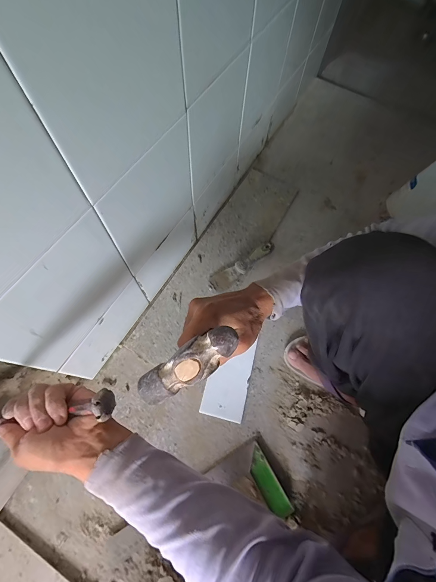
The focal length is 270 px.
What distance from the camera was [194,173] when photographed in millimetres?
491

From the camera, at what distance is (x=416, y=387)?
24.6 cm

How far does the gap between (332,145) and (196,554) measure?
37.19 inches

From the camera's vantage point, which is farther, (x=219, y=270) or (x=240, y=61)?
(x=219, y=270)

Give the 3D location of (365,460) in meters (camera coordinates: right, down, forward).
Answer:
(0.282, 0.325, 0.521)

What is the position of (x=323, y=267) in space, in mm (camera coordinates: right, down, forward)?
(99, -22, 255)

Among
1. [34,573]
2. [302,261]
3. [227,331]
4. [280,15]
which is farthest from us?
[280,15]

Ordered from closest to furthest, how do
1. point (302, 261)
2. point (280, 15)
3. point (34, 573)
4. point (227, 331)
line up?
point (227, 331), point (302, 261), point (34, 573), point (280, 15)

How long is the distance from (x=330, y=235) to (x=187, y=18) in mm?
540

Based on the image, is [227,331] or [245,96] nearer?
[227,331]

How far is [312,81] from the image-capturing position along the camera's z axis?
2.683 ft

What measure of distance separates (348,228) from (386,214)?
13.0 cm

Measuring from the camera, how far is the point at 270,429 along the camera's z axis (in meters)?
0.543

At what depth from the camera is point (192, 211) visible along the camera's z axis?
0.578 m

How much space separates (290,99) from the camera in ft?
2.673

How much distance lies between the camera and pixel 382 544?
435 millimetres

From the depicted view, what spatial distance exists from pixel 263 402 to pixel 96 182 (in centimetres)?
54.8

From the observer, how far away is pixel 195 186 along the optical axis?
519mm

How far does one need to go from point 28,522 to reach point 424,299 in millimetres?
674

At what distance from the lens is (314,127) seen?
82.0 centimetres

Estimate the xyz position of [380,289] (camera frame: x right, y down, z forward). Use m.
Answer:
(0.122, -0.001, 0.205)

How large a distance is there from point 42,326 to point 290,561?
0.492 meters
